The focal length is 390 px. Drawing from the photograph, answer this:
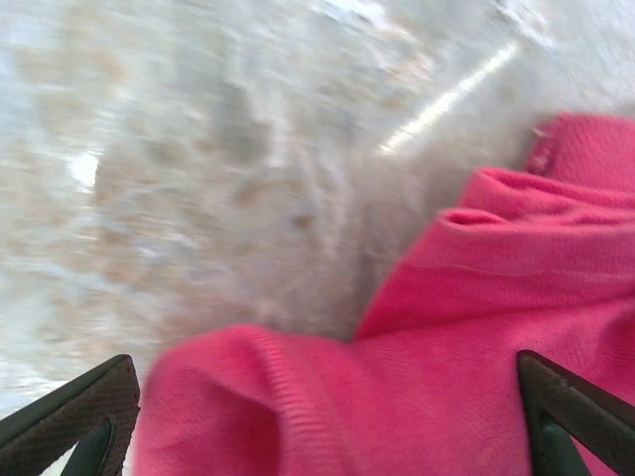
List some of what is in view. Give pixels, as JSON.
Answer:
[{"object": "cloth", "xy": [446, 377]}]

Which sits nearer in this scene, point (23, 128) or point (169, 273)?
point (23, 128)

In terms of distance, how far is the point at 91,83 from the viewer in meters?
0.087

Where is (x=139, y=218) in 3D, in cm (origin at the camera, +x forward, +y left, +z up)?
(10.1, 4.6, 0.6)

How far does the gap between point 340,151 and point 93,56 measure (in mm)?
62

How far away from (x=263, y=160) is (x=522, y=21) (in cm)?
7.6

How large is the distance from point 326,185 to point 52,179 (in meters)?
0.069

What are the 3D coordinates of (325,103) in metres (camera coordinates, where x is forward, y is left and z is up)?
(0.099, -0.002, 0.035)

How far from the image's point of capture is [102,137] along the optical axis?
0.092 metres

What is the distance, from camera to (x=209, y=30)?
8.8cm

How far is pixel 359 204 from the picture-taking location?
11.1 cm

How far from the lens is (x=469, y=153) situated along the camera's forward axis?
0.112m

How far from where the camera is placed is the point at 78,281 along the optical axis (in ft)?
0.343

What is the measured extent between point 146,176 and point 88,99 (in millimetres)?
21

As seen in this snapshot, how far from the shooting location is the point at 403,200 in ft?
0.372

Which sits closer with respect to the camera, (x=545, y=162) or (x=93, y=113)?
(x=93, y=113)

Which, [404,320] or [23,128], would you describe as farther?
[404,320]

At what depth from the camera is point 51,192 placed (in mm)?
95
